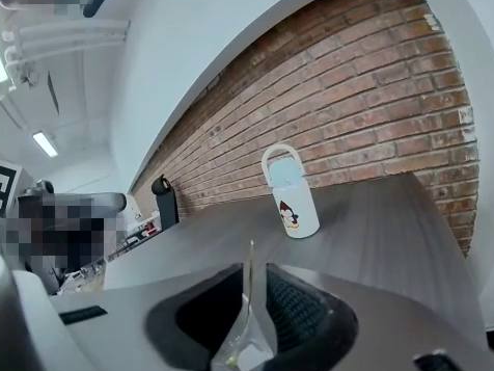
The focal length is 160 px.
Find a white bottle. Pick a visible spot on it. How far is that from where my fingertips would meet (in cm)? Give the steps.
Where the fingertips would meet: pixel (246, 259), depth ≈ 10.7 cm
White bottle: pixel (291, 189), depth ≈ 33.0 cm
Forward = object depth - fingertip depth = 33.0 - 10.7 = 22.3 cm
Right of the fingertips ≈ 8.2 cm
Down from the fingertips ≈ -4.5 cm
Distance = sqrt(forward^2 + right^2 + down^2) = sqrt(22.3^2 + 8.2^2 + (-4.5)^2) = 24.2 cm
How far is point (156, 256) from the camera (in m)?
0.539
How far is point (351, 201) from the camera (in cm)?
41.9
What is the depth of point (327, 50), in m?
0.419
